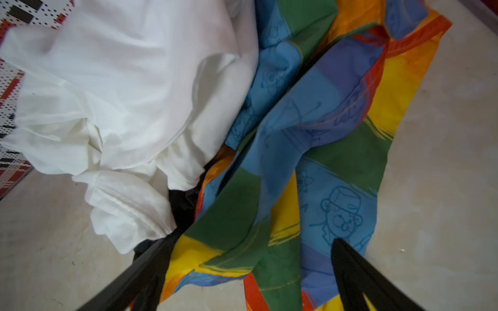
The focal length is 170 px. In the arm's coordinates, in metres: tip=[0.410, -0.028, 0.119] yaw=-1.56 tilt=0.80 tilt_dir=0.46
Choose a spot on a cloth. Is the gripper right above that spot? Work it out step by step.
Cloth: pixel (137, 81)
Going straight down, the gripper lands at: (289, 223)
Error right in the image ≈ -0.069 m
Error up in the image ≈ 0.098 m
Image right, in the arm's axes = (cos(yaw), sin(yaw)) = (cos(-1.56), sin(-1.56)) = (0.011, -1.000)
Image up, in the arm's axes = (-sin(yaw), cos(yaw)) = (1.000, 0.011)
Move = error right × image right + error up × image up = -0.069 × (0.011, -1.000) + 0.098 × (1.000, 0.011) = (0.097, 0.070) m
New position = tip + move = (0.410, -0.028) + (0.097, 0.070) = (0.507, 0.042) m
Distance to move = √(0.097² + 0.070²) = 0.120 m
Lined up (within 0.02 m)? 0.120 ≥ 0.02, so no
